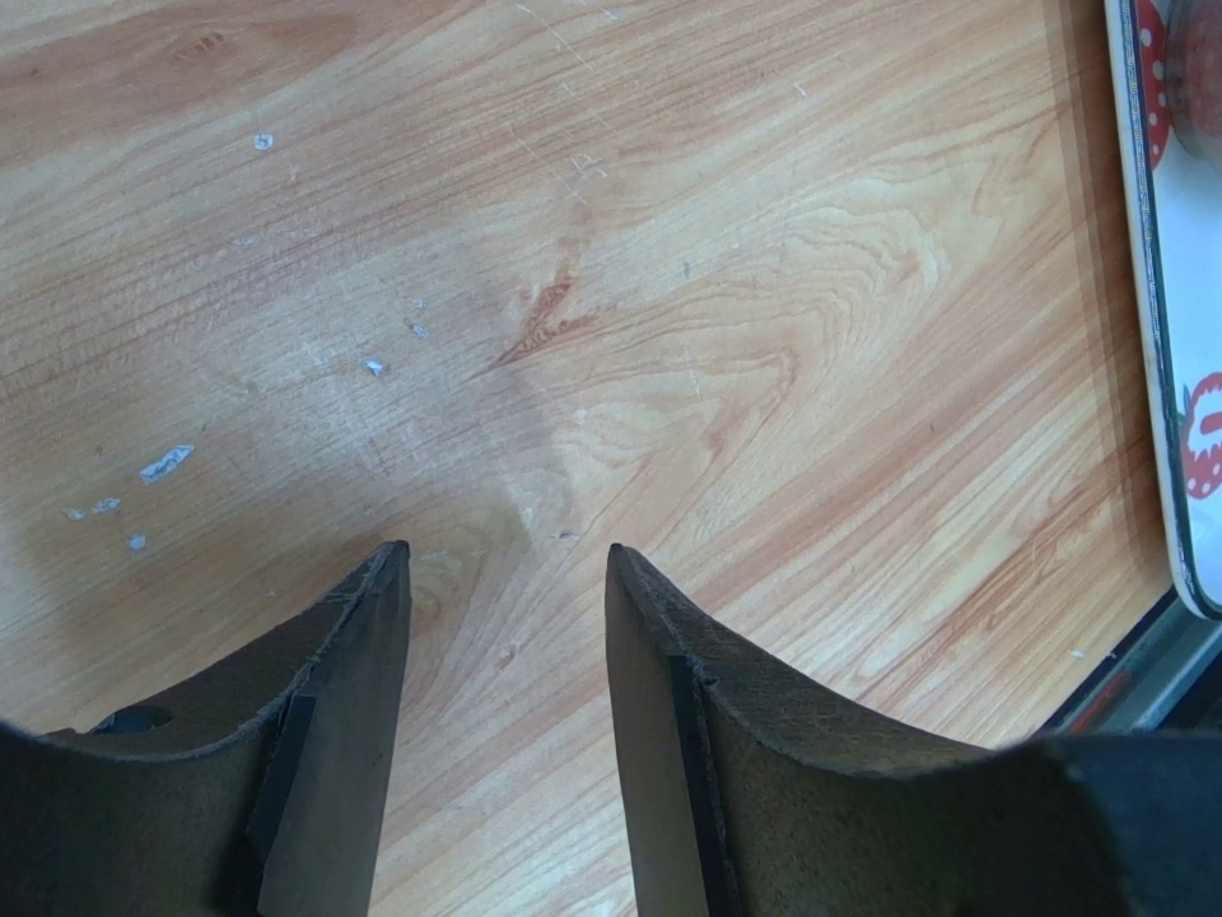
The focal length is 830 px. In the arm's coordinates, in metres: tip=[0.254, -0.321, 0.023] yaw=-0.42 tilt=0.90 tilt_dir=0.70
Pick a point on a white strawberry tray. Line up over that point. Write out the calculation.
White strawberry tray: pixel (1218, 259)
Going straight down, the gripper lands at: (470, 557)
Offset right in the picture ≈ 0.287 m
Offset up in the picture ≈ 0.081 m
Picture right, in the arm's axes = (cos(yaw), sin(yaw)) = (cos(-0.42), sin(-0.42)) = (0.913, -0.408)
Picture up, in the arm's axes = (-sin(yaw), cos(yaw)) = (0.408, 0.913)
Move = offset right × picture right + offset up × picture up = 0.287 × (0.913, -0.408) + 0.081 × (0.408, 0.913) = (0.295, -0.043) m
Goal = tip + move = (0.254, -0.321) + (0.295, -0.043) = (0.549, -0.364) m
Distance to move = √(0.295² + (-0.043)²) = 0.298 m
Lined up already (within 0.02 m)? 0.298 ≥ 0.02, so no
